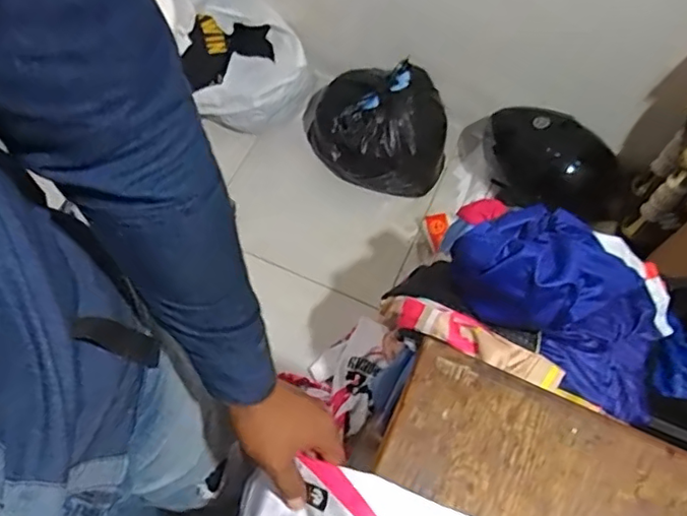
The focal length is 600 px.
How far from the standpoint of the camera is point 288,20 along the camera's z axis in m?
1.63

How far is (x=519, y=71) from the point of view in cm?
146.1

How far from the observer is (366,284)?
1460 mm

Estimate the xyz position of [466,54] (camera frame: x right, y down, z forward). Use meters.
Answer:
(0.312, -0.514, 1.514)

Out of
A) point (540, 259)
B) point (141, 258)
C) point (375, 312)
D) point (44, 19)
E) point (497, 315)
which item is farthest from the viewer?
point (375, 312)

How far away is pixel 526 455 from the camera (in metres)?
0.56

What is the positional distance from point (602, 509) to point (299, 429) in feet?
0.92

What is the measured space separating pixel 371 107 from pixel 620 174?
62.0cm

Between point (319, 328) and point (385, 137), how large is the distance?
500 millimetres

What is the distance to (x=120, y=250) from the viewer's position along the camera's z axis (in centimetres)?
41.0

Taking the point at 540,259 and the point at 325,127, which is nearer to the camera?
the point at 540,259

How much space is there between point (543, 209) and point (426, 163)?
62.0cm

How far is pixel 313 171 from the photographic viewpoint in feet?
5.46

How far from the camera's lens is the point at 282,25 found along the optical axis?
162.9 cm

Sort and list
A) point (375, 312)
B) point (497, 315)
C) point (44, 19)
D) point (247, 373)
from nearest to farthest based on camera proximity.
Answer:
point (44, 19) < point (247, 373) < point (497, 315) < point (375, 312)

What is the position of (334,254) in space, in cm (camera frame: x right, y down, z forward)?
(-2.2, -0.9, 152.6)

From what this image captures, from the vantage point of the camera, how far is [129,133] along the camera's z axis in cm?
32.6

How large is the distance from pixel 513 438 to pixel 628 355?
38.7 centimetres

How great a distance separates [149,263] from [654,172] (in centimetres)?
136.2

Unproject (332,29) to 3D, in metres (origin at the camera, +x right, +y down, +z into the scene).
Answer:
(-0.027, -0.584, 1.536)

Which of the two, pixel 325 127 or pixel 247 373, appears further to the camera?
pixel 325 127

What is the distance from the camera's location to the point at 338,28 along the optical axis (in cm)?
151.5

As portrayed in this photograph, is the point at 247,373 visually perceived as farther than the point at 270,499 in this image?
No
